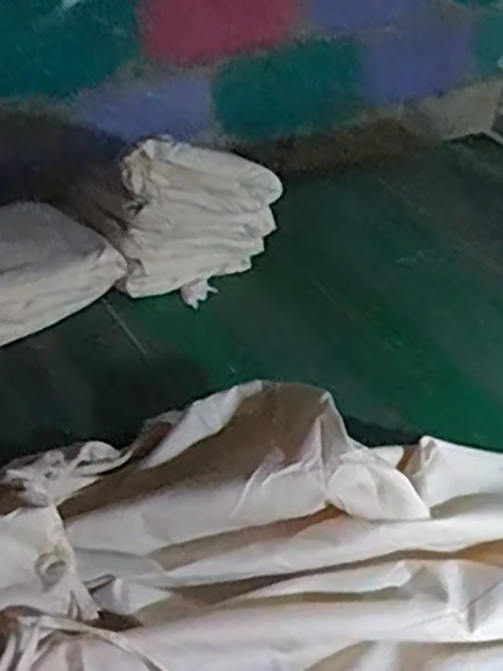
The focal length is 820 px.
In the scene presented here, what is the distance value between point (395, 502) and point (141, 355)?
1.783 ft

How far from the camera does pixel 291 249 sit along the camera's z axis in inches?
46.49

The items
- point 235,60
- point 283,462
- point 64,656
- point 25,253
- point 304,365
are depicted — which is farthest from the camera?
point 235,60

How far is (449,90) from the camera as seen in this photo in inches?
97.58

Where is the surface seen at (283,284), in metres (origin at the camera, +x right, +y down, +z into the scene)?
(0.047, -0.072, 1.199)

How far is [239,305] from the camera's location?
1.184 metres

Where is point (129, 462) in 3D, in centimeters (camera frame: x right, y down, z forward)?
(-12.3, 12.8, 82.6)

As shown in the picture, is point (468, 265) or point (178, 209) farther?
point (468, 265)

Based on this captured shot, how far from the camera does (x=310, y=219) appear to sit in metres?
1.193

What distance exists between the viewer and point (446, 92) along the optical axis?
247.8 cm

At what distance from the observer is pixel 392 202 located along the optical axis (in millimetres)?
1231

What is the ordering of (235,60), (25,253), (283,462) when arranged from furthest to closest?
(235,60) → (25,253) → (283,462)

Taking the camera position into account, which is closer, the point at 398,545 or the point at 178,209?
the point at 398,545

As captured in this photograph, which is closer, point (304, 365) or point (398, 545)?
point (398, 545)

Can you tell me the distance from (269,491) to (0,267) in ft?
1.585

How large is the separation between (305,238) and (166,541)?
22.40 inches

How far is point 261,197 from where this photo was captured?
1045mm

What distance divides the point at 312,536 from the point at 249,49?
157.6 cm

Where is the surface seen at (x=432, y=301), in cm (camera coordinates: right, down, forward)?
(28.0, -5.2, 126.6)

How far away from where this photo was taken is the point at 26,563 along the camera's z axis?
718 millimetres

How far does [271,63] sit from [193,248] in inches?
43.57

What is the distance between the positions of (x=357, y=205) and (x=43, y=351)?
48.9 cm

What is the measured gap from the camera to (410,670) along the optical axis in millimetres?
676
